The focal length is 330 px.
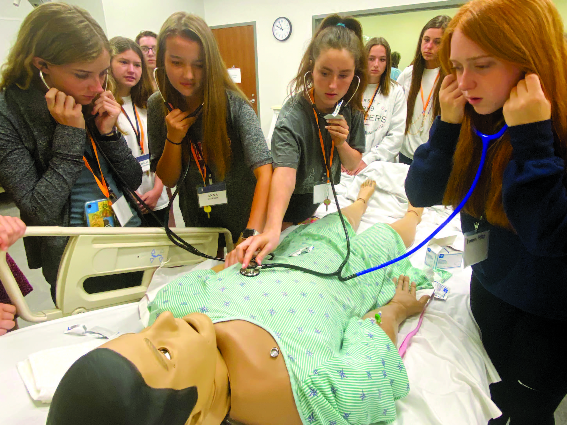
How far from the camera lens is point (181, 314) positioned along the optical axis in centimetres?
99

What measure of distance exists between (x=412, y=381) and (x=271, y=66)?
563 centimetres

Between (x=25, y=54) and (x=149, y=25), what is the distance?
4.03 meters

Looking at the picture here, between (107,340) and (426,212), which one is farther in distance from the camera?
(426,212)

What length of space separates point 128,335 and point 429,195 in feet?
3.11

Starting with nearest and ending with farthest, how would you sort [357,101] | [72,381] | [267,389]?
[72,381], [267,389], [357,101]

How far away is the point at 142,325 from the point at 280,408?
661mm

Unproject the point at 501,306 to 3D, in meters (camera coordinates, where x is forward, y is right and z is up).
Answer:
(1.04, 0.69, -0.30)

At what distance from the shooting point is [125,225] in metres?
1.42

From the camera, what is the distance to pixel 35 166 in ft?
3.84

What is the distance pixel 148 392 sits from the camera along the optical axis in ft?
2.03

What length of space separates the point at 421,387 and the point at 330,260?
0.54 m

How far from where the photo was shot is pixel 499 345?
1110mm

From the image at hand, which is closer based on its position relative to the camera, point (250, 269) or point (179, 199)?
point (250, 269)

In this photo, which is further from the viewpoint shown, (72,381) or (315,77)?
(315,77)

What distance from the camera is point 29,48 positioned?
1.09 metres

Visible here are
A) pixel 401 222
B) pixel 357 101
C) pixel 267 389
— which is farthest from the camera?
pixel 401 222

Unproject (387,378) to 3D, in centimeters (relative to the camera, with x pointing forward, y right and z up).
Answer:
(90, 28, -45)

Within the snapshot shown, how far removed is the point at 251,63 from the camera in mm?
5811

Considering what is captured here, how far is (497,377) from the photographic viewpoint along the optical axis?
108 centimetres

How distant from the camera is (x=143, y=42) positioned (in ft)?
8.33

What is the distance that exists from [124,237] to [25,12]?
4.06 meters

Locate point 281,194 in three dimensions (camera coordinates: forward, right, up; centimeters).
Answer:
(133, -1, 7)
